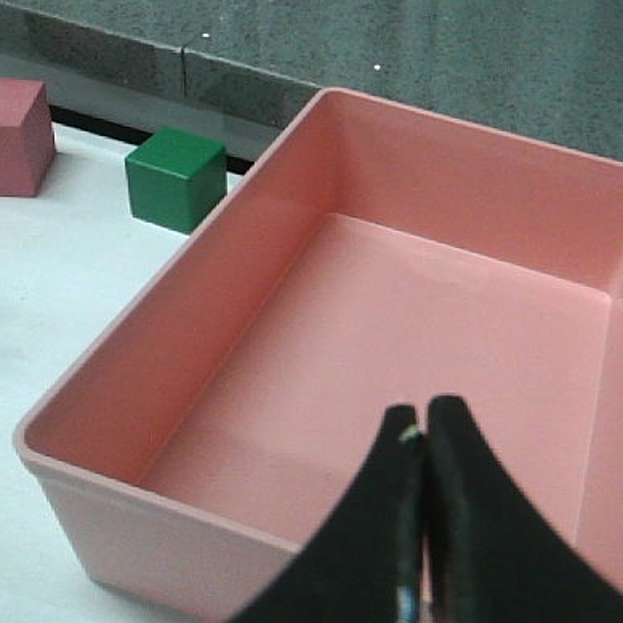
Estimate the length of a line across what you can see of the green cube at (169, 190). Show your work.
True span ~ 6.7 cm
Opposite edges: (159, 225), (188, 133)
Span in the image = sqrt((188 - 159)**2 + (225 - 133)**2) = 96 px
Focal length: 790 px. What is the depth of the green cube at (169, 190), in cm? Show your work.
Depth = focal length * true span / span in the image = 790 * 6.7 / 96 = 55.1 cm
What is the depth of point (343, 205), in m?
0.58
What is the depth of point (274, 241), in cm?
49.1
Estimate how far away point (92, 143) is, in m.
0.62
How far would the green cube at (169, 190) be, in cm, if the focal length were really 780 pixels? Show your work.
Depth = focal length * true span / span in the image = 780 * 6.7 / 96 = 54.4 cm
